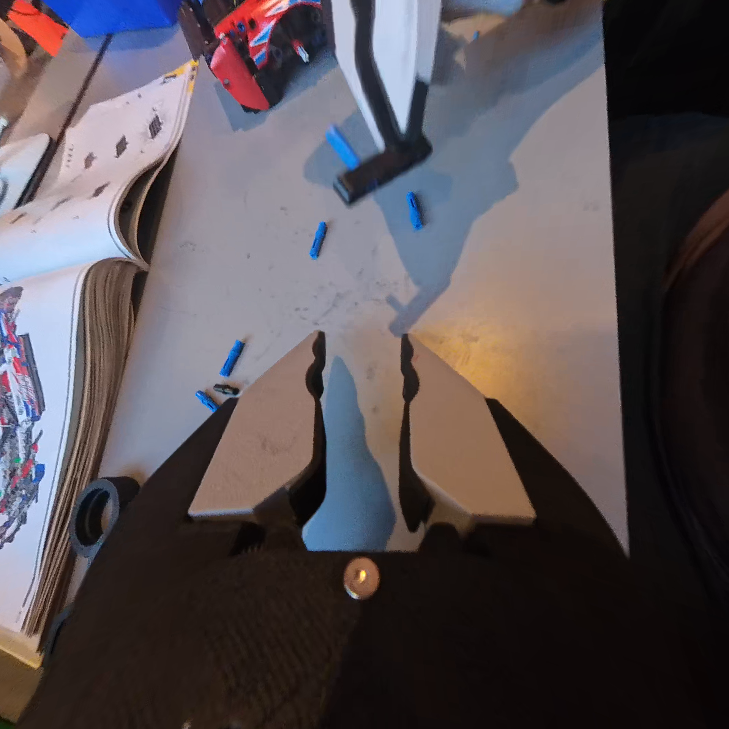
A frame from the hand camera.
Measure the open instruction book at 98,189 to the partly built red model at 252,63, straight line. I need it in centimetres. Digits only. -> 17
So how far away from us is the partly built red model at 252,63 in this picture, in centimetres? Digits only. -> 24
How far away does the open instruction book at 98,189 sit from the point where this was shot, in centimetres? Digits only. -> 26
Estimate the real-world distance between point 346,502 and point 317,158. I need it in centimetres. Digits only. -> 23
What is the depth value of point 346,502, in centimetres? Digits only. -> 15
What's the depth to point 98,29, in centimetres? Digits only. -> 45
Nearer to camera: point 317,158, or point 114,92? -> point 317,158
Point 589,340 vs point 59,394: is the first one nearer the camera? (yes/no) -> Yes
